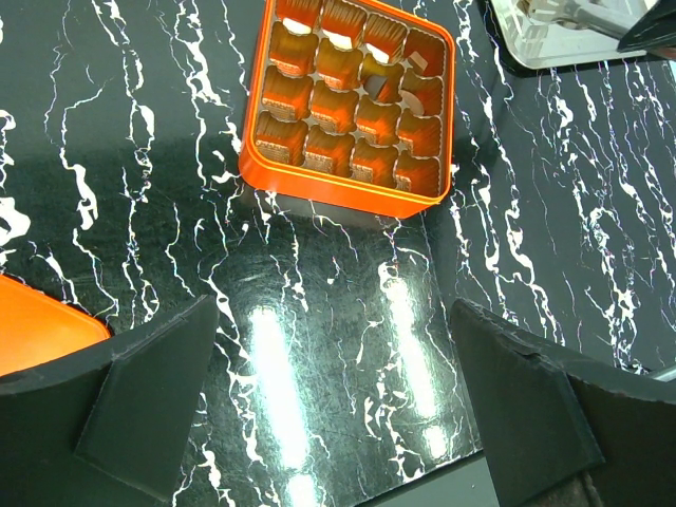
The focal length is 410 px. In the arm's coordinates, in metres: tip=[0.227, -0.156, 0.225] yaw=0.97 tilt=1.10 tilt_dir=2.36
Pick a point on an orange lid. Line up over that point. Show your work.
Orange lid: at (43, 330)
Spot straight below the gripper: (246, 327)
Error right in the picture ≈ -0.144 m
Error up in the picture ≈ -0.006 m
Picture right, in the arm's axes = (cos(yaw), sin(yaw)) = (cos(0.97), sin(0.97)) = (0.565, 0.825)
Picture up, in the arm's axes = (-sin(yaw), cos(yaw)) = (-0.825, 0.565)
Move = error right · picture right + error up · picture up = -0.144 · (0.565, 0.825) + (-0.006) · (-0.825, 0.565) = (-0.076, -0.122) m
Target = tip + move = (0.227, -0.156) + (-0.076, -0.122) = (0.151, -0.278) m
Length of the move = √((-0.076)² + (-0.122)²) = 0.144 m
Lined up before the move (within 0.02 m)? 0.144 ≥ 0.02, so no
